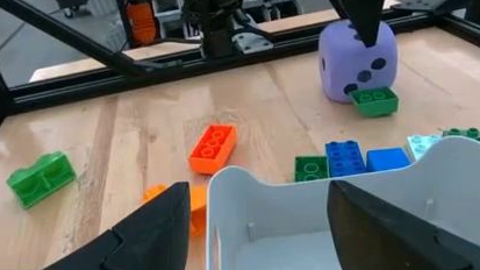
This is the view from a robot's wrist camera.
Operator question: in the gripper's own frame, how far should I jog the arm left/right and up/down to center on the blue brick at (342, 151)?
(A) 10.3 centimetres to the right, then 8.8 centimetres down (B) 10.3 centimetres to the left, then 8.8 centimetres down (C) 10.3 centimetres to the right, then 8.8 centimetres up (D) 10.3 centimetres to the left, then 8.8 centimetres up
A
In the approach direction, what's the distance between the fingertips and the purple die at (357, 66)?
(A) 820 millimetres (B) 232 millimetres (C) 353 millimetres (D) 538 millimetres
C
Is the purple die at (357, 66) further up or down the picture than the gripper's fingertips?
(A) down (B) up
B
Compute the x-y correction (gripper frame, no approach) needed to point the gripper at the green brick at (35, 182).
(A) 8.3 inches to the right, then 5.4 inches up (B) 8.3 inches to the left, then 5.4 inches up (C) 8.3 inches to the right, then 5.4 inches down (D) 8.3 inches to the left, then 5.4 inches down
D
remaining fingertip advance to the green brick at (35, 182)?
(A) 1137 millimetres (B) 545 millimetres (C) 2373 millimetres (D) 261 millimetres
D
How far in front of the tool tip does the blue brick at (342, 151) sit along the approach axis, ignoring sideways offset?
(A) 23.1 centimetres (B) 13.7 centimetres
A
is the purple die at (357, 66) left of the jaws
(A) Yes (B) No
B
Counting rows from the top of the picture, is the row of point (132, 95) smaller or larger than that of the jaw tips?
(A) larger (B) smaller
B
